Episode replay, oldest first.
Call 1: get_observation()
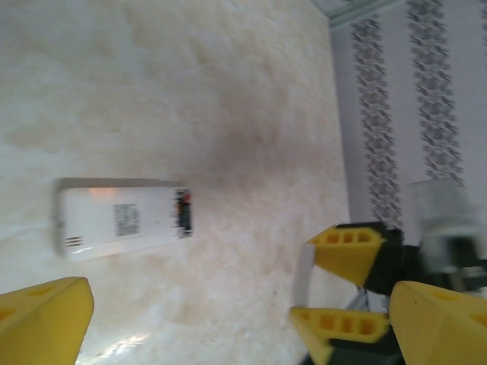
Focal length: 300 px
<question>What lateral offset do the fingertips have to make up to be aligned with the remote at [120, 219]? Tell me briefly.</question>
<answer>Should be 9.6 centimeters to the left.</answer>
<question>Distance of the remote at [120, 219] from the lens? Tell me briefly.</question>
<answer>Approximately 23.9 centimeters.</answer>
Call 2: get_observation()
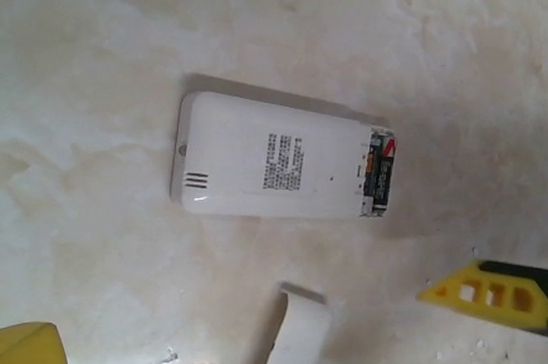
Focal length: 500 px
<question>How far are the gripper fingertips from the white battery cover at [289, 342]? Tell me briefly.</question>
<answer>17.4 centimeters, roughly.</answer>
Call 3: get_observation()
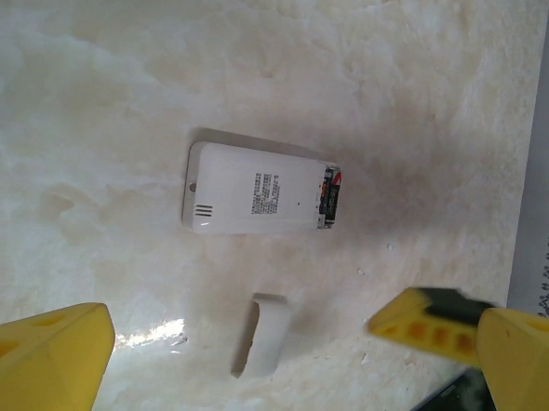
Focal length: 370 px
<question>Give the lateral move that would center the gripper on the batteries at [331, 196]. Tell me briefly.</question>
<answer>Around 2.8 centimeters to the right.</answer>
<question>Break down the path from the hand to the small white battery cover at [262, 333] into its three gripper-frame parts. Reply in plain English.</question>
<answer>2.3 centimeters to the left, 13.8 centimeters down and 12.4 centimeters forward to reach the small white battery cover at [262, 333].</answer>
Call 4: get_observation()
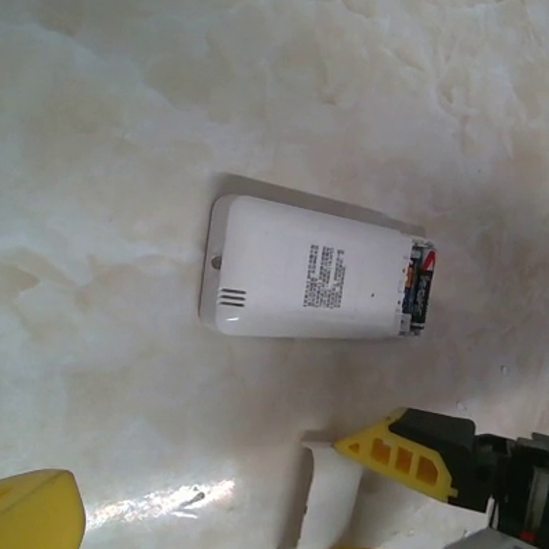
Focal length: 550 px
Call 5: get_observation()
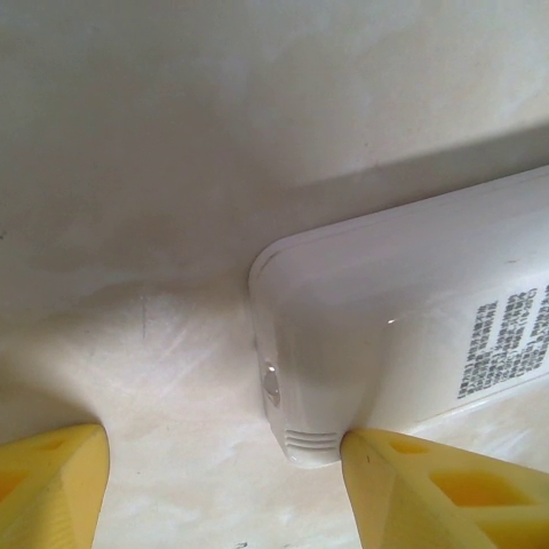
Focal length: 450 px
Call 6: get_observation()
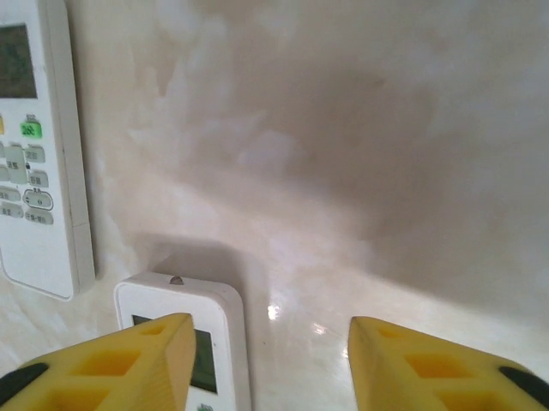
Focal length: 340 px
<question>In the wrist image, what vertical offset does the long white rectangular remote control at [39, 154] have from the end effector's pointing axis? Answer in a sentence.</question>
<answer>That's 3.2 centimeters up, gripper frame.</answer>
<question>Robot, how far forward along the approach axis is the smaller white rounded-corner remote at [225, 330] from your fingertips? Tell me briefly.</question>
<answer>Around 1.9 centimeters forward.</answer>
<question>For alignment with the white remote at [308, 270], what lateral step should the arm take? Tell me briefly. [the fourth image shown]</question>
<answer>Probably 1.8 centimeters to the left.</answer>
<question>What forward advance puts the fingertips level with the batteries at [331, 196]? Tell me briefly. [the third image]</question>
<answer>Something like 18.1 centimeters.</answer>
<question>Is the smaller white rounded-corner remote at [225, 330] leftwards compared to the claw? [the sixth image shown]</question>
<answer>yes</answer>
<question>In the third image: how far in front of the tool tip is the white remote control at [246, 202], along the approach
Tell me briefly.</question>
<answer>About 12.8 centimeters, forward only.</answer>
